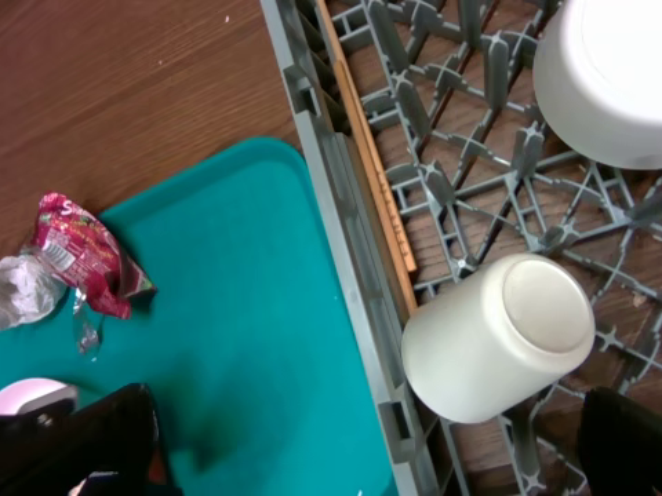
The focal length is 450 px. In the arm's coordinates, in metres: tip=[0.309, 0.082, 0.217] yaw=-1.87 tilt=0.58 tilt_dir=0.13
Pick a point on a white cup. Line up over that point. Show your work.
White cup: pixel (494, 338)
Spot straight below the gripper: (434, 342)
Error right in the image ≈ 0.028 m
Error up in the image ≈ 0.005 m
Image right, in the arm's axes = (cos(yaw), sin(yaw)) = (cos(-1.87), sin(-1.87)) = (-0.295, -0.956)
Image up, in the arm's axes = (-sin(yaw), cos(yaw)) = (0.956, -0.295)
Move = error right × image right + error up × image up = 0.028 × (-0.295, -0.956) + 0.005 × (0.956, -0.295) = (-0.003, -0.028) m
Target = tip + move = (0.309, 0.082) + (-0.003, -0.028) = (0.306, 0.054) m
Distance to move = √((-0.003)² + (-0.028)²) = 0.028 m
Lined up already (within 0.02 m)? 0.028 ≥ 0.02, so no
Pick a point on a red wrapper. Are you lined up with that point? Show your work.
Red wrapper: pixel (80, 255)
Spot straight below the gripper: (434, 342)
Error right in the image ≈ -0.309 m
Error up in the image ≈ 0.050 m
Image right, in the arm's axes = (cos(yaw), sin(yaw)) = (cos(-1.87), sin(-1.87)) = (-0.295, -0.956)
Image up, in the arm's axes = (-sin(yaw), cos(yaw)) = (0.956, -0.295)
Move = error right × image right + error up × image up = -0.309 × (-0.295, -0.956) + 0.050 × (0.956, -0.295) = (0.139, 0.281) m
Target = tip + move = (0.309, 0.082) + (0.139, 0.281) = (0.448, 0.363) m
Distance to move = √(0.139² + 0.281²) = 0.313 m
Lined up (within 0.02 m)? 0.313 ≥ 0.02, so no
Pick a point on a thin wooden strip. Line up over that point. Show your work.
Thin wooden strip: pixel (370, 164)
Spot straight below the gripper: (434, 342)
Error right in the image ≈ -0.053 m
Error up in the image ≈ 0.111 m
Image right, in the arm's axes = (cos(yaw), sin(yaw)) = (cos(-1.87), sin(-1.87)) = (-0.295, -0.956)
Image up, in the arm's axes = (-sin(yaw), cos(yaw)) = (0.956, -0.295)
Move = error right × image right + error up × image up = -0.053 × (-0.295, -0.956) + 0.111 × (0.956, -0.295) = (0.122, 0.018) m
Target = tip + move = (0.309, 0.082) + (0.122, 0.018) = (0.431, 0.100) m
Distance to move = √(0.122² + 0.018²) = 0.123 m
Lined up already (within 0.02 m)? 0.123 ≥ 0.02, so no
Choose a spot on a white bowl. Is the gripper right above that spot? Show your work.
White bowl: pixel (661, 69)
Spot straight below the gripper: (434, 342)
Error right in the image ≈ 0.104 m
Error up in the image ≈ 0.126 m
Image right, in the arm's axes = (cos(yaw), sin(yaw)) = (cos(-1.87), sin(-1.87)) = (-0.295, -0.956)
Image up, in the arm's axes = (-sin(yaw), cos(yaw)) = (0.956, -0.295)
Move = error right × image right + error up × image up = 0.104 × (-0.295, -0.956) + 0.126 × (0.956, -0.295) = (0.090, -0.137) m
Target = tip + move = (0.309, 0.082) + (0.090, -0.137) = (0.399, -0.055) m
Distance to move = √(0.090² + (-0.137)²) = 0.164 m
Lined up (within 0.02 m)? 0.164 ≥ 0.02, so no
